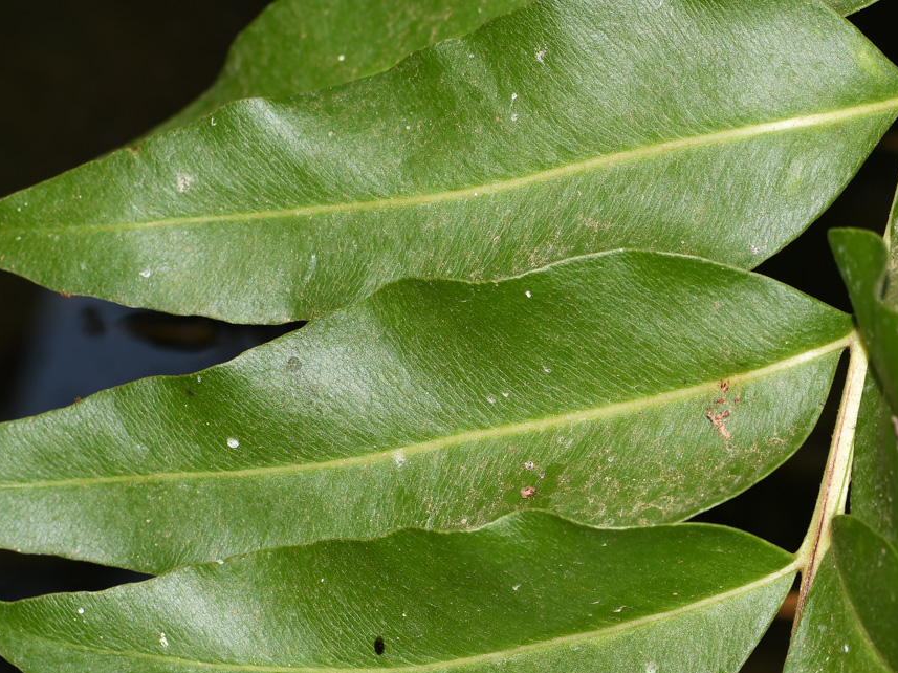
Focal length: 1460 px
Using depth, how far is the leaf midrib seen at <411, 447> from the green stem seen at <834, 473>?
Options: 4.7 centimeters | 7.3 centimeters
4.7 centimeters

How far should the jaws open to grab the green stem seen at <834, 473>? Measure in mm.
3 millimeters.

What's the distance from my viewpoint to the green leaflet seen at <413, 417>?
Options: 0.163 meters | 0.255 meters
0.163 meters

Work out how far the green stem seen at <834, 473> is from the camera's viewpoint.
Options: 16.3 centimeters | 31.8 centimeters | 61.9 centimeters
16.3 centimeters

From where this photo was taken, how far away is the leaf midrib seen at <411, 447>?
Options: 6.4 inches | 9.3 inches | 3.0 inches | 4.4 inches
6.4 inches

